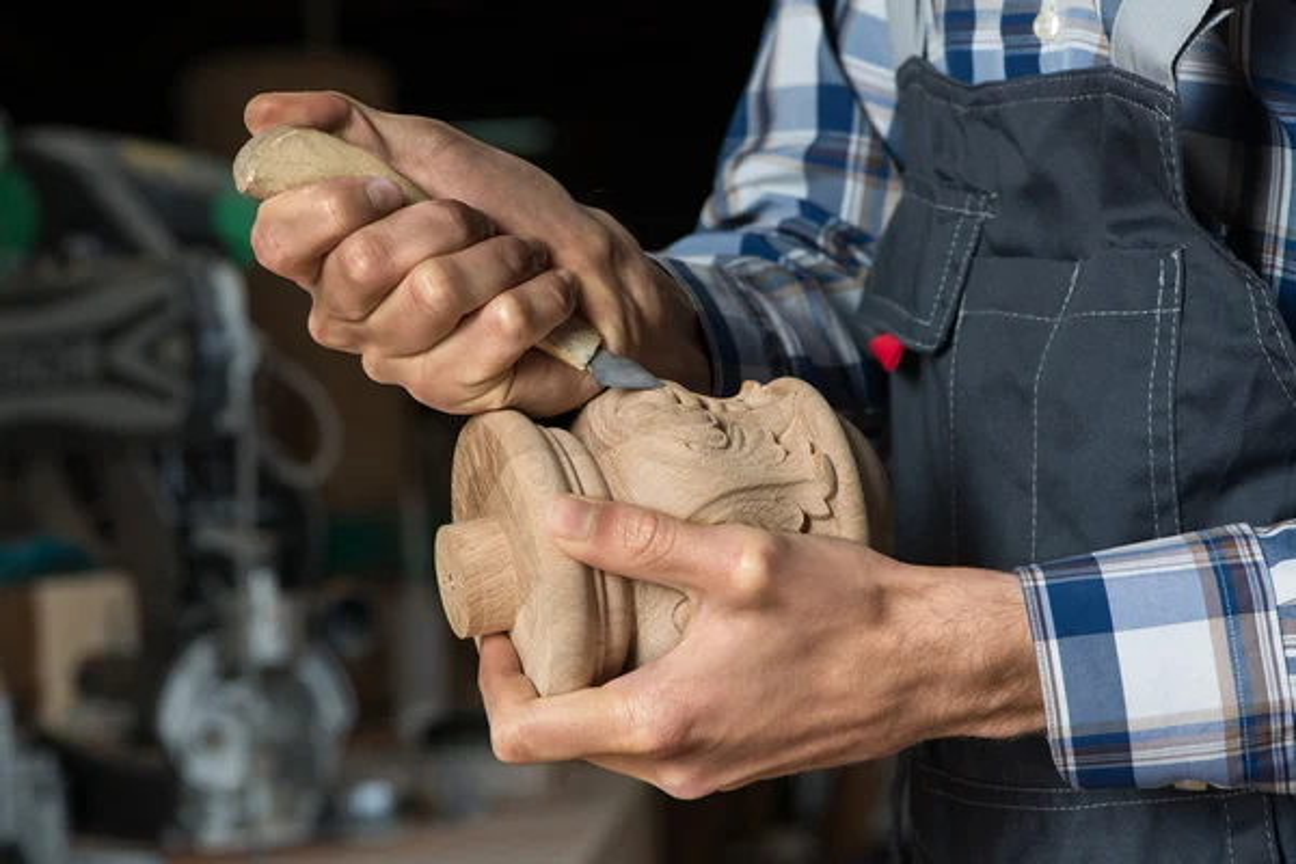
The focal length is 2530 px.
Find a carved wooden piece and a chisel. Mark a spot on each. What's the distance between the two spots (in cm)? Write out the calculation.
Carved wooden piece: pixel (644, 469), depth ≈ 82.5 cm
Chisel: pixel (351, 160), depth ≈ 81.7 cm
Difference across the image ≈ 13.8 cm
Depth difference = 82.5 - 81.7 = 0.8 cm
Distance = sqrt(difference across the image^2 + depth difference^2) = sqrt(13.8^2 + 0.8^2) = 13.8 cm
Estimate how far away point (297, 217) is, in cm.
80.1
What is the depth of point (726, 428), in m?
0.848
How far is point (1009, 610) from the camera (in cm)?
80.6
